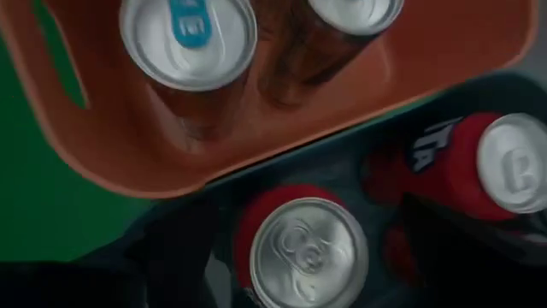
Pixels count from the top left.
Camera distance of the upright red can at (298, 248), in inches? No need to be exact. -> 5
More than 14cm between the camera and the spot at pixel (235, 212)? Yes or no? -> yes
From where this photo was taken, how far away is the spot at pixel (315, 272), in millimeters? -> 130
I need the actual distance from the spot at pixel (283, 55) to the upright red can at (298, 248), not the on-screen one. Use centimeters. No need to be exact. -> 12
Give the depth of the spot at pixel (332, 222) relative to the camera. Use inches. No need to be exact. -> 5
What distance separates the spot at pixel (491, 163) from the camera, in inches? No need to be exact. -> 6
